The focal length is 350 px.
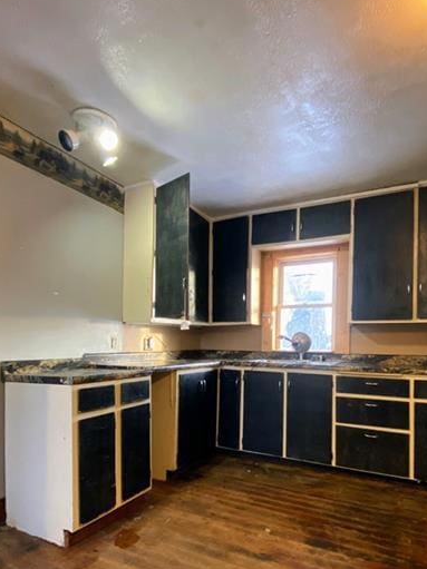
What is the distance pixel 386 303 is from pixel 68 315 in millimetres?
2633

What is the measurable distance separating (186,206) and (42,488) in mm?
2156

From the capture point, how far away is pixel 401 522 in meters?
1.84

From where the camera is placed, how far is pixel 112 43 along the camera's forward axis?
1846 mm

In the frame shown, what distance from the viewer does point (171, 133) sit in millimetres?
2510

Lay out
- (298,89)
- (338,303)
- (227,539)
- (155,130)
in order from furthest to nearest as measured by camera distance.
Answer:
(338,303) → (155,130) → (298,89) → (227,539)

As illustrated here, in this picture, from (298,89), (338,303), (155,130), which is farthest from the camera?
(338,303)

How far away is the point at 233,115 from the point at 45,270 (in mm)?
1616

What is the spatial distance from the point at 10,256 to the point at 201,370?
1651 mm

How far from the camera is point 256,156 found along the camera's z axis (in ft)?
9.13

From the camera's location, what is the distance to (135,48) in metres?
1.86

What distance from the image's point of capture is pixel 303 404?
2879 mm

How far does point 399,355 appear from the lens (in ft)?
9.96

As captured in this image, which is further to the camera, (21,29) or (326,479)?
(326,479)

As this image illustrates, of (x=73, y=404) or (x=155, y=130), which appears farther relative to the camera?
(x=155, y=130)

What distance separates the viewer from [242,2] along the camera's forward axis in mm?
1600

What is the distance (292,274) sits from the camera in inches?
152

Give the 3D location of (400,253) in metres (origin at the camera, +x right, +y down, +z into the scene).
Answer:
(1.66, -0.25, 3.00)

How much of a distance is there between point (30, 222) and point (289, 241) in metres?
2.26

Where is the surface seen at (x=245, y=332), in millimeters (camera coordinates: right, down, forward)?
(392, 588, 3982)

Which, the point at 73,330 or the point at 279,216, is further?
the point at 279,216

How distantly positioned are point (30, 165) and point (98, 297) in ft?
3.28

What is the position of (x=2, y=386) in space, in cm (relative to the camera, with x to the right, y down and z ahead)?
(-130, 66, 221)
